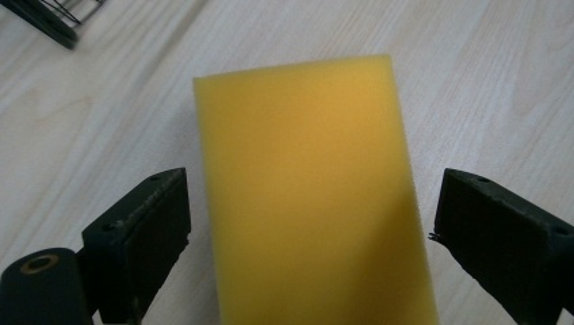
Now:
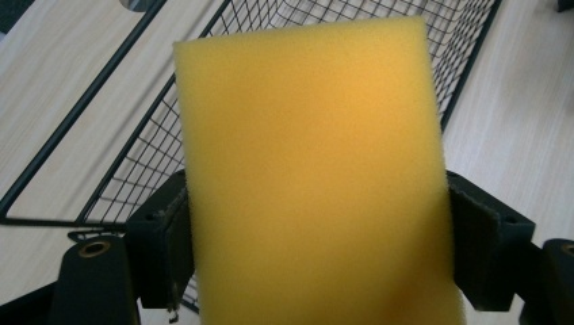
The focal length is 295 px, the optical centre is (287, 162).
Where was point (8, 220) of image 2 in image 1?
out of view
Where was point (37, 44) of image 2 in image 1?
out of view
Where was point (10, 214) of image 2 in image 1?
out of view
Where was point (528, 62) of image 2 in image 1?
out of view
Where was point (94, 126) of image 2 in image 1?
out of view
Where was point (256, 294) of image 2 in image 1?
out of view
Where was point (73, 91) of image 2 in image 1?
out of view
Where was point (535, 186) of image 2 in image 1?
out of view
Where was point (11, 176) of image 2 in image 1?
out of view
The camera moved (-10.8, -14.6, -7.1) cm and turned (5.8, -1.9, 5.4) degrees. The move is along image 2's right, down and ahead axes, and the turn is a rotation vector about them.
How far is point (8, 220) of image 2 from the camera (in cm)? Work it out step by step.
Match in image 1: out of view, so can't triangulate
Estimated depth: about 22.5 cm
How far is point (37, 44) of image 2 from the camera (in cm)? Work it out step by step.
Match in image 1: out of view, so can't triangulate
Estimated depth: about 25.6 cm
